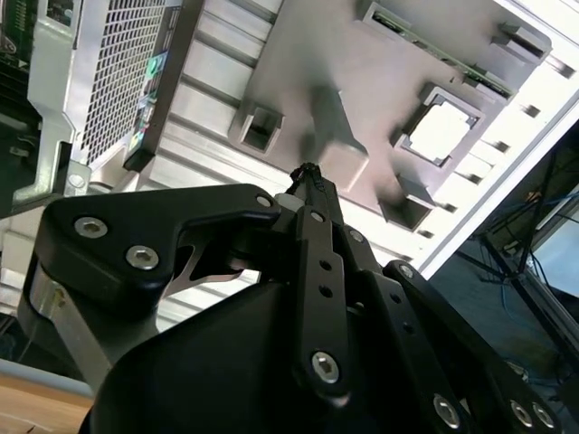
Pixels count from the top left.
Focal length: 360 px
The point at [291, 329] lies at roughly 0.072 metres from the camera.
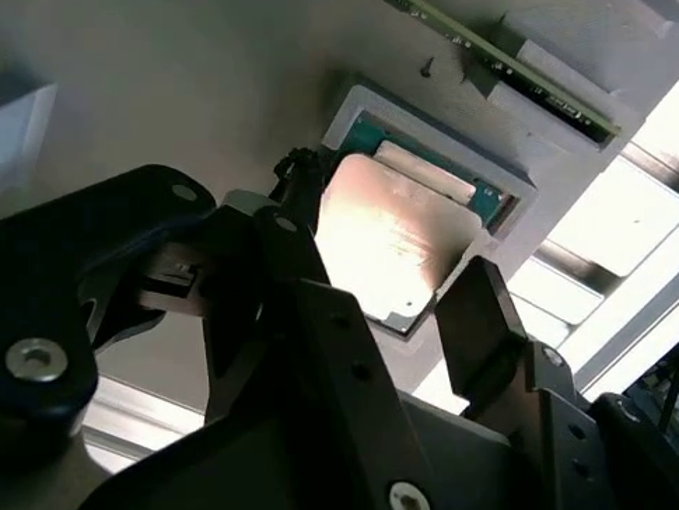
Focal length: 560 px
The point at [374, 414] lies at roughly 0.075 metres from the camera.
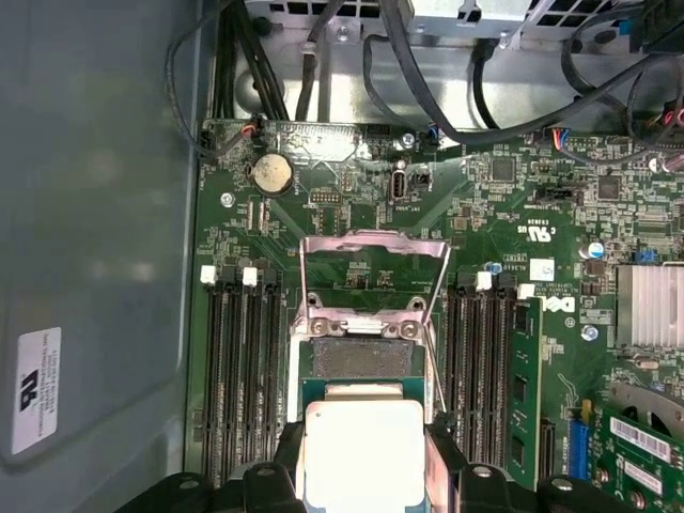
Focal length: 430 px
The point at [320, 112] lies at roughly 0.243 metres from the camera.
